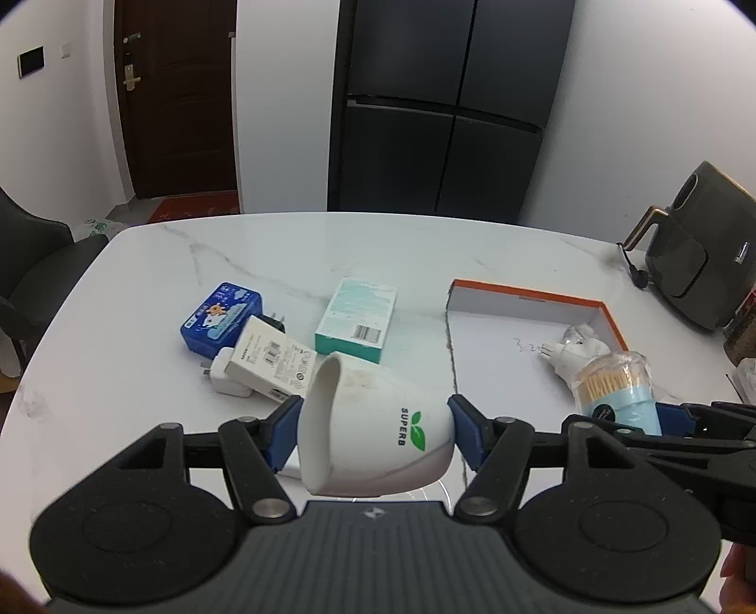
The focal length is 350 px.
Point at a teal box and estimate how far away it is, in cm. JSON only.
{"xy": [357, 319], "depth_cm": 37.5}
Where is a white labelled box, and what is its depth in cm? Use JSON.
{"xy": [274, 361], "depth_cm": 31.1}
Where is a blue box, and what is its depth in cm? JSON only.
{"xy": [220, 321], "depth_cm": 34.7}
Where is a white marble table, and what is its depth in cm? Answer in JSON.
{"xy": [265, 245], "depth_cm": 50.5}
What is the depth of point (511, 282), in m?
0.51
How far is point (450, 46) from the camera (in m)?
0.94
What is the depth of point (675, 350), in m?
0.45
